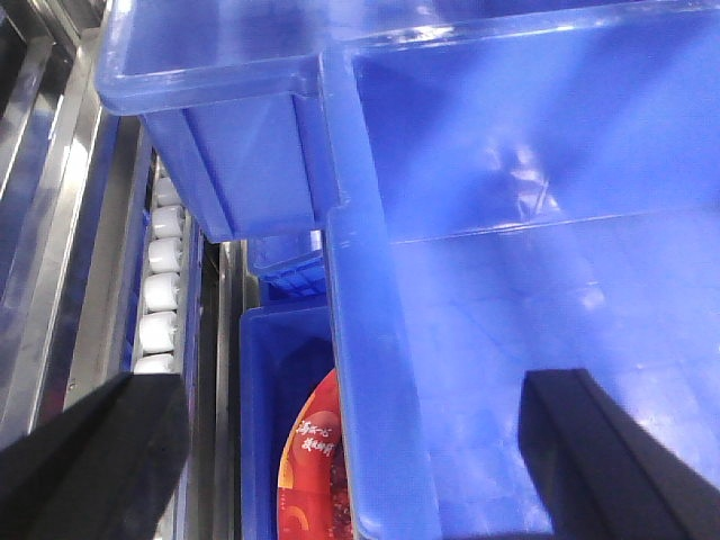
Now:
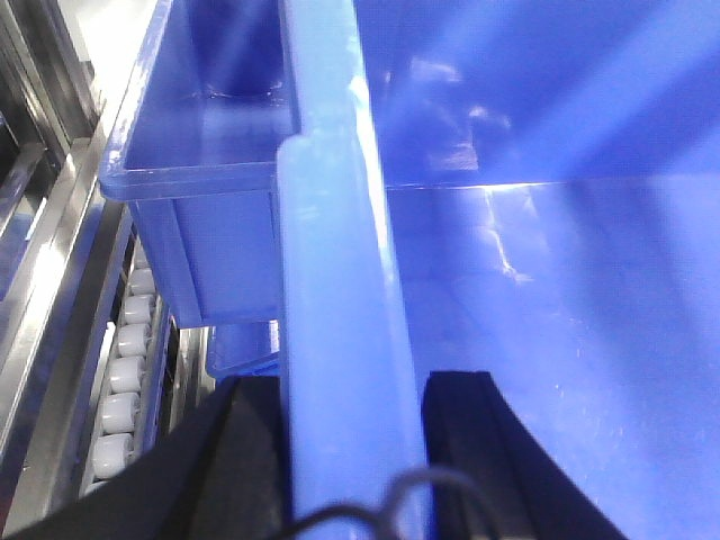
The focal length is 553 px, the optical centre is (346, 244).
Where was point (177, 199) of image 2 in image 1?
[188, 109]
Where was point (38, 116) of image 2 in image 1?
[41, 7]
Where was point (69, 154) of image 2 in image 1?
[79, 47]
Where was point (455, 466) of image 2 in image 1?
on the gripper
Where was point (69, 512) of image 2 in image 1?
on the gripper
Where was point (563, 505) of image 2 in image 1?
on the gripper
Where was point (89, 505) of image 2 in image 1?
on the gripper
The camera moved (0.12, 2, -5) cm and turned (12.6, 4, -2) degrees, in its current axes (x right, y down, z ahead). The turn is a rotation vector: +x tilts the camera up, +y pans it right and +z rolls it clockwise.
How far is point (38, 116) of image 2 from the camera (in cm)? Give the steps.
Same point in image 1: (41, 7)
Lens distortion: small
Without the rotation = (41, 7) rotated by (-12.6, -4, 2) degrees = (18, 124)
Shift in x = 18 - 38 = -20 px
Pixels from centre = 18 - 346 = -328 px
Depth = (focal length * move right - pixels from centre * move ahead) / shift = (553 * 0.12 - (-328) * (-5)) / (-20) = (66.36 - 1640) / (-20) = -1573.64 / (-20) = 78.7 cm
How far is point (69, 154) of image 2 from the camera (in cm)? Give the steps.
Same point in image 1: (79, 47)
Lens distortion: small
Without the rotation = (79, 47) rotated by (-12.6, -4, 2) degrees = (51, 162)
Shift in x = 51 - 69 = -18 px
Pixels from centre = 51 - 346 = -295 px
Depth = (focal length * move right - pixels from centre * move ahead) / shift = (553 * 0.12 - (-295) * (-5)) / (-18) = (66.36 - 1475) / (-18) = -1408.64 / (-18) = 78.3 cm
